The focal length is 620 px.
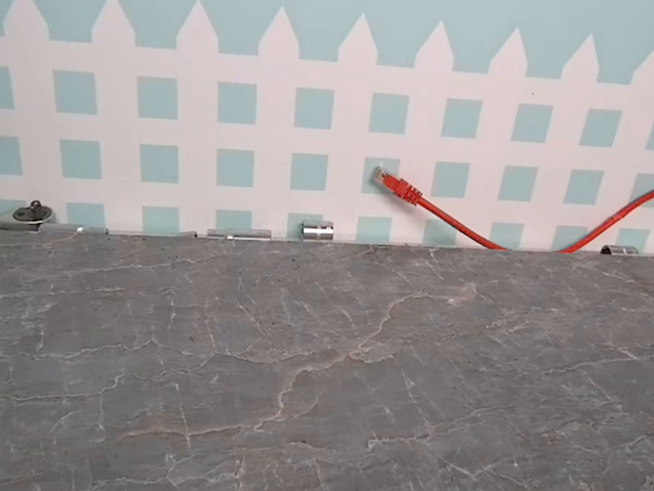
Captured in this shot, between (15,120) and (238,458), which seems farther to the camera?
(15,120)

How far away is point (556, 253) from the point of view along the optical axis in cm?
50.1

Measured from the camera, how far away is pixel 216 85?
45.7cm

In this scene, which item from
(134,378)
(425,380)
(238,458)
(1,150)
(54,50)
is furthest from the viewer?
(1,150)

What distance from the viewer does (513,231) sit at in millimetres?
544

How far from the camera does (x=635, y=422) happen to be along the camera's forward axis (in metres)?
0.346

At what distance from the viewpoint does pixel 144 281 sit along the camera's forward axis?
16.05 inches

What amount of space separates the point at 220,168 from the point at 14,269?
0.541 ft

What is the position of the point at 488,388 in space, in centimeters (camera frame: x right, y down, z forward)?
(9.2, 7.7, 35.5)

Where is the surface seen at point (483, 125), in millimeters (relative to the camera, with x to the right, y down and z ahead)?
(126, -91, 496)

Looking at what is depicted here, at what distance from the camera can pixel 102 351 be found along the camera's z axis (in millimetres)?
344

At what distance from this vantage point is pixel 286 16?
44.0 cm

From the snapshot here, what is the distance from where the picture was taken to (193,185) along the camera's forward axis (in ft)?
1.608

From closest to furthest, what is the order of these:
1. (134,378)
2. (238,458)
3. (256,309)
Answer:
(238,458), (134,378), (256,309)

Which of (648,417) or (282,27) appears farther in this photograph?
(282,27)

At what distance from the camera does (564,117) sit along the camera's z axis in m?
0.501

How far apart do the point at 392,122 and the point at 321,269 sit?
0.128 m

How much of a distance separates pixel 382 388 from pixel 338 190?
20.1 cm

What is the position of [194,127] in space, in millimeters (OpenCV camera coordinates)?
(-102, -85, 468)

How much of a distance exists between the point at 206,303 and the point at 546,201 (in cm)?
30.8

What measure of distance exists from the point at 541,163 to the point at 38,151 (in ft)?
1.322

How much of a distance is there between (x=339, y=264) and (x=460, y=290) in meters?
0.088

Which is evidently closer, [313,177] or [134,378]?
[134,378]
